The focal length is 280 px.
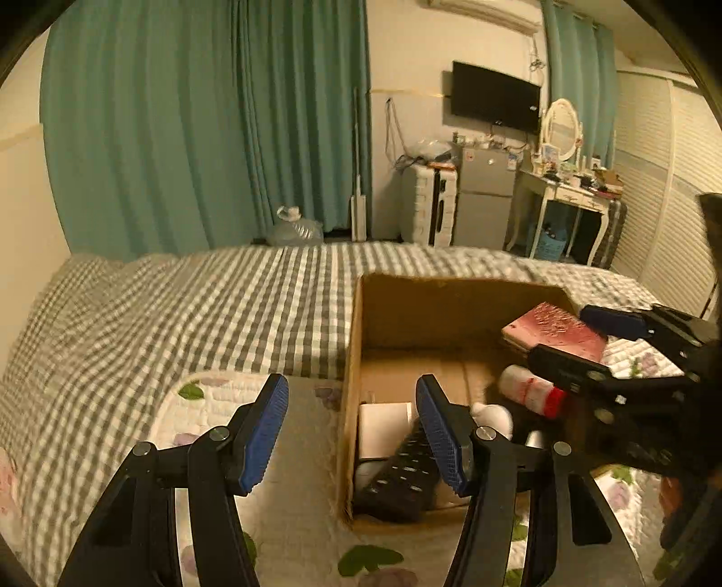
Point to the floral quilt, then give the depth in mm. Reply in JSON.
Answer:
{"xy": [302, 510], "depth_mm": 185}

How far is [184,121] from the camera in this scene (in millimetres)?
948

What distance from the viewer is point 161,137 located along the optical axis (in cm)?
82.5

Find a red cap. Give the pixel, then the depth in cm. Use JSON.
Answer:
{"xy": [554, 402], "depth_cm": 18.7}

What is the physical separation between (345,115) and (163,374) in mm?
1998

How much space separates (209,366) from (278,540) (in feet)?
0.622

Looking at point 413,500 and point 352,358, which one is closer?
point 413,500

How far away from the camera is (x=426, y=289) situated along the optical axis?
234 mm

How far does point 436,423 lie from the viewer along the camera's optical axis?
0.089 m

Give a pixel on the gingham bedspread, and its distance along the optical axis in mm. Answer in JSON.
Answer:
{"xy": [202, 312], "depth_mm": 330}

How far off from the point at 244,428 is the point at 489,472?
7.4cm

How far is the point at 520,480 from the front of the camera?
60mm

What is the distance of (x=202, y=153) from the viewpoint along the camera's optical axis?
1.177 metres

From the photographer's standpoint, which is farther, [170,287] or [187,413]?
[170,287]

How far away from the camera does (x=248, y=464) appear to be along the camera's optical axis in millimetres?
68

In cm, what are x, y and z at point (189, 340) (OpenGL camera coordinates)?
(-19.2, -3.8, -29.1)

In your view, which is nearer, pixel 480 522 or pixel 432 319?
pixel 480 522

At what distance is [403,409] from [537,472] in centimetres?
17.5

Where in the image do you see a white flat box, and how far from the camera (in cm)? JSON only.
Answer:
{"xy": [383, 422], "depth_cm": 22.2}

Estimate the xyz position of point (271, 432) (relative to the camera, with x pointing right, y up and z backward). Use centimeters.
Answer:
(-2.9, -4.5, -9.2)

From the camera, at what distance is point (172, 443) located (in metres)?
0.199
